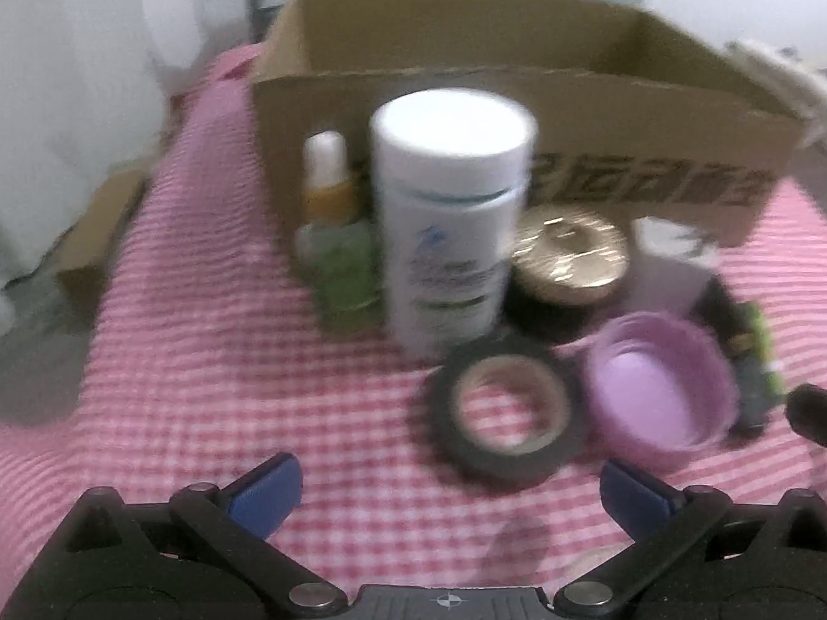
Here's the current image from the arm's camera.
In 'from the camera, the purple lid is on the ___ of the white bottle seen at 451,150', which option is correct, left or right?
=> Right.
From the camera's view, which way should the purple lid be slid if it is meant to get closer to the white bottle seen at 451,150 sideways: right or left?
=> Left.
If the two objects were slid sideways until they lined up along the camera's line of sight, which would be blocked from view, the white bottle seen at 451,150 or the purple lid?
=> The purple lid.
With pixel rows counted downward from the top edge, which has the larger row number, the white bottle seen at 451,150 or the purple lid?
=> The purple lid.
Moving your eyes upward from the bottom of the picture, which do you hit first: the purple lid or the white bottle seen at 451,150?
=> The purple lid.
